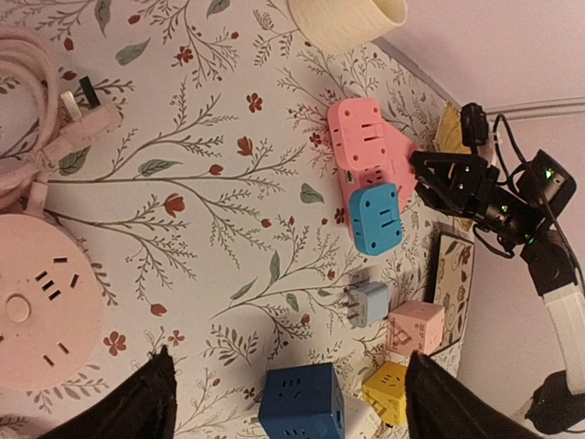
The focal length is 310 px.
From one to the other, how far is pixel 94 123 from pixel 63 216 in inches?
2.47

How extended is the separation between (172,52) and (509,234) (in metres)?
0.410

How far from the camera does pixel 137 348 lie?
186 mm

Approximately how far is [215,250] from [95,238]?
8.8 cm

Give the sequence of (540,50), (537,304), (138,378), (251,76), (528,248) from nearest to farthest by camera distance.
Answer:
(138,378), (251,76), (528,248), (540,50), (537,304)

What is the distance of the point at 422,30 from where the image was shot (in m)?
0.372

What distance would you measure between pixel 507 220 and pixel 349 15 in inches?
11.52

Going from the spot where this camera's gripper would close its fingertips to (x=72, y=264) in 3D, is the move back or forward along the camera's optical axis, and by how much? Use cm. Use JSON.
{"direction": "forward", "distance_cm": 4.5}

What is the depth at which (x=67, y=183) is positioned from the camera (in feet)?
0.518

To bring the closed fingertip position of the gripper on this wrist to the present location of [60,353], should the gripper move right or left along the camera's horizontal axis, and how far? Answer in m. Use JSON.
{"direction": "left", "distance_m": 0.128}

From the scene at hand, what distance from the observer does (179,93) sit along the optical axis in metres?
0.205

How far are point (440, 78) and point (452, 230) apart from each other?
295mm

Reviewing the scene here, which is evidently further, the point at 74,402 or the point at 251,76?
the point at 251,76

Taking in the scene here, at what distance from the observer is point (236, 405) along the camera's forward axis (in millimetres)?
237

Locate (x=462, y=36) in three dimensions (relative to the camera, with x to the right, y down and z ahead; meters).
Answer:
(0.258, -0.269, 0.366)

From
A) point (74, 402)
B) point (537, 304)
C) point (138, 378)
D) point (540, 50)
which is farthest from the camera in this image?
point (537, 304)

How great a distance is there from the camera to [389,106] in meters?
0.383

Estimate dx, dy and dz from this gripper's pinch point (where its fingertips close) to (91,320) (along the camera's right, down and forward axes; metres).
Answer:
(-0.111, 0.007, 0.050)

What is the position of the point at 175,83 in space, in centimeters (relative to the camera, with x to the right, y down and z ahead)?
(-8.2, -9.6, 20.2)

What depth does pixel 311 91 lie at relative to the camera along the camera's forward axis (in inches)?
11.41

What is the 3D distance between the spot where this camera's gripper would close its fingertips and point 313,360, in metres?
0.226

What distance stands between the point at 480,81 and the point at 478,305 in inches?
20.57

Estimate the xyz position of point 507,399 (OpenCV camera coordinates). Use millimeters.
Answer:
(553, 466, 562)

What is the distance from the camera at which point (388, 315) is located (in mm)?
385

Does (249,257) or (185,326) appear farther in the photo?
(249,257)

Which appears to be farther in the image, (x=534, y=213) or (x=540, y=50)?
(x=540, y=50)

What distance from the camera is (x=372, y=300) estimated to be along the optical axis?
0.313 m
